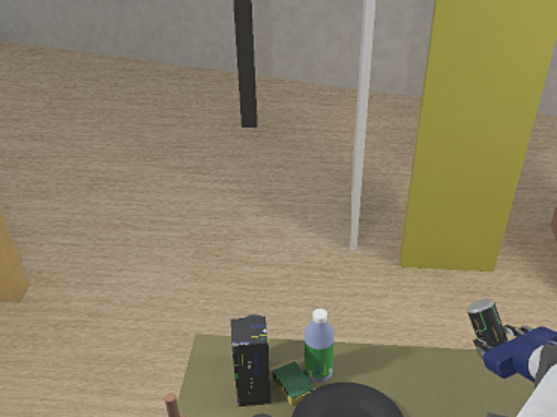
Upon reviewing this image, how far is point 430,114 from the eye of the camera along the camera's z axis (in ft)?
7.861

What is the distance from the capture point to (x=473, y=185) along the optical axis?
2541 millimetres

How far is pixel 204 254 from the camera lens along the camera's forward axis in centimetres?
292.0

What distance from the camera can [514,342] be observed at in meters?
1.087

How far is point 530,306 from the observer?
259.1 centimetres

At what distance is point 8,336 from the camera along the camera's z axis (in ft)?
8.253
